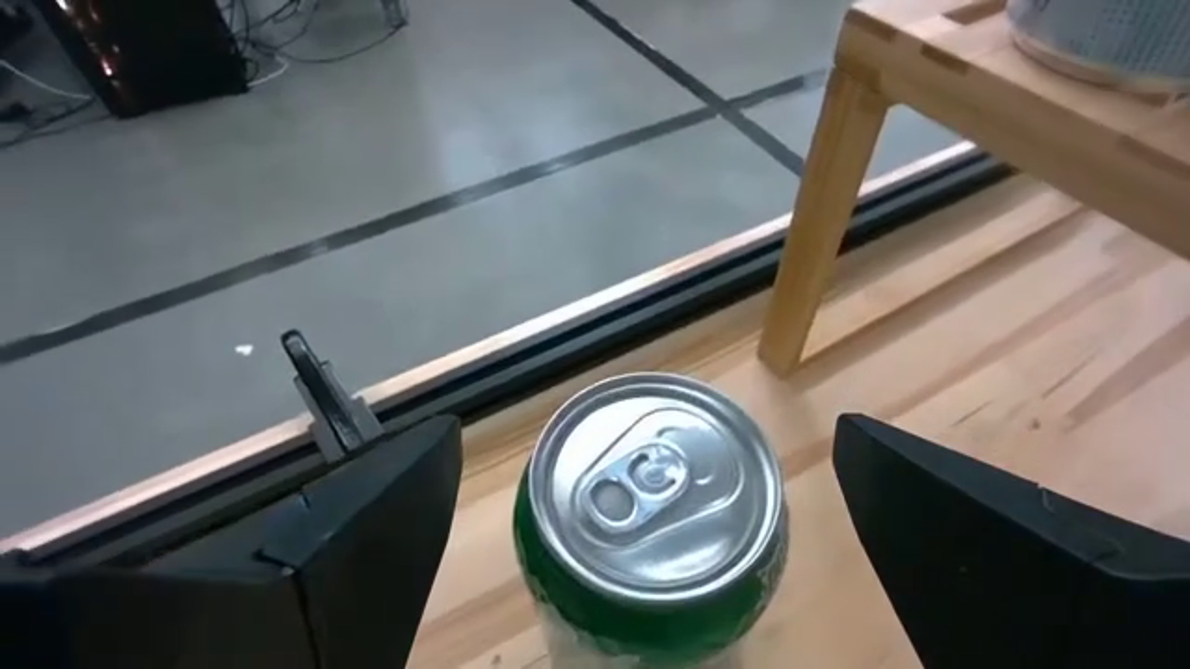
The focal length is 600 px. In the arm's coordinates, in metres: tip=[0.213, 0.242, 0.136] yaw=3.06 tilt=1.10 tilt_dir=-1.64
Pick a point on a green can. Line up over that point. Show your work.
Green can: pixel (649, 493)
Where the gripper would land: (651, 494)
Offset right in the image: about 0.000 m
Offset up in the image: about 0.001 m
Image right, in the arm's axes = (cos(yaw), sin(yaw)) = (cos(3.06), sin(3.06)) = (-0.997, 0.082)
Image up, in the arm's axes = (-sin(yaw), cos(yaw)) = (-0.082, -0.997)
Move = offset right * image right + offset up * image up = 0.000 * (-0.997, 0.082) + 0.001 * (-0.082, -0.997) = (0.000, -0.001) m
Target = tip + move = (0.213, 0.242) + (0.000, -0.001) = (0.213, 0.241) m
Distance to move = sqrt(0.000^2 + (-0.001)^2) = 0.001 m
Already lined up (within 0.02 m)? 0.001 < 0.02, so yes
